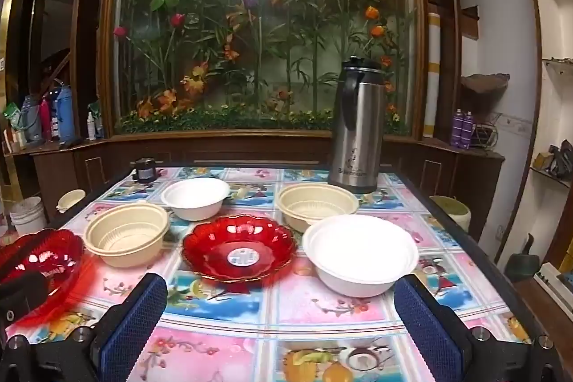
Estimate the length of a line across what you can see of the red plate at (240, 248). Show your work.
Actual size ~ 15.6 cm
Opposite edges: (182, 253), (295, 244)
Apparent size = sqrt((295 - 182)**2 + (253 - 244)**2) = 113 px
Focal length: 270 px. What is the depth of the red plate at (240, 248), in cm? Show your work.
Depth = focal length * actual size / apparent size = 270 * 15.6 / 113 = 37.3 cm
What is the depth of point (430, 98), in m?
1.409
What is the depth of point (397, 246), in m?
0.348
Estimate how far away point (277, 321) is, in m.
0.281
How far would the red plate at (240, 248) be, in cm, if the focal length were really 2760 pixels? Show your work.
Depth = focal length * actual size / apparent size = 2760 * 15.6 / 113 = 381.0 cm
